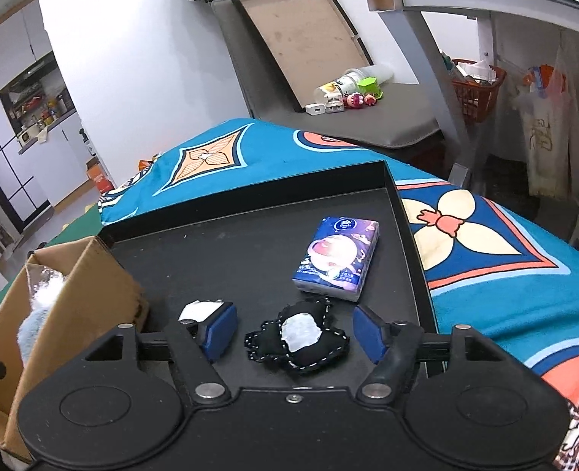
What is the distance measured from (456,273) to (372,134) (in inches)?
12.82

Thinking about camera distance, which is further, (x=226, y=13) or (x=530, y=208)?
(x=226, y=13)

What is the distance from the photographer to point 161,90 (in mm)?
1250

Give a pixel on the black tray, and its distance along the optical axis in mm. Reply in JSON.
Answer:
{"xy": [226, 256], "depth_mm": 282}

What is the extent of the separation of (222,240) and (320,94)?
19.88 inches

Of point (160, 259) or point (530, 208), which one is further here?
point (530, 208)

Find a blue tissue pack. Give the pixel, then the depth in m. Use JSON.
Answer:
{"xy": [338, 254], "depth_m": 0.213}

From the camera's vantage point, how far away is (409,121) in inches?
18.54

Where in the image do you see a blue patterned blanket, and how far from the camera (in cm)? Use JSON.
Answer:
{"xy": [476, 233], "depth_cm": 21.5}

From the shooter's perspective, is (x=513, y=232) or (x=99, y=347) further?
(x=513, y=232)

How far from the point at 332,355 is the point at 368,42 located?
91.0 centimetres

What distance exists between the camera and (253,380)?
0.589ft

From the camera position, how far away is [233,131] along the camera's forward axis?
56.0 centimetres

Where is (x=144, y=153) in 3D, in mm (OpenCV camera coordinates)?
(-784, -442, 1345)

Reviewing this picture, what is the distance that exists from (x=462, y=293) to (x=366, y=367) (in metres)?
0.093

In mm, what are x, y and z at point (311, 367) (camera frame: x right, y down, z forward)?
(14, 85, 168)

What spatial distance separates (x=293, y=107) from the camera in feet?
2.287

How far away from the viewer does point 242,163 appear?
44.5 cm

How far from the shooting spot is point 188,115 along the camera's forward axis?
4.596 feet

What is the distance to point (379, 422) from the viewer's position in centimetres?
4.5
